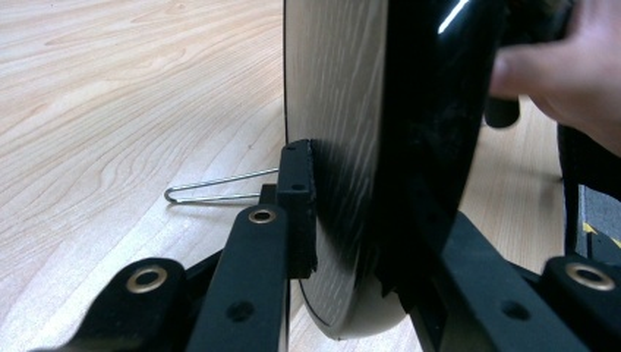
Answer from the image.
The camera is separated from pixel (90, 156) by 19.3 centimetres.
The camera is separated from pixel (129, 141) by 20.7 centimetres.
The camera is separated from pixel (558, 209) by 27.0 centimetres.
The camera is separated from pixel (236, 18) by 35.0 centimetres.
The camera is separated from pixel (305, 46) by 10.5 centimetres.
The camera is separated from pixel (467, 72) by 4.8 centimetres.
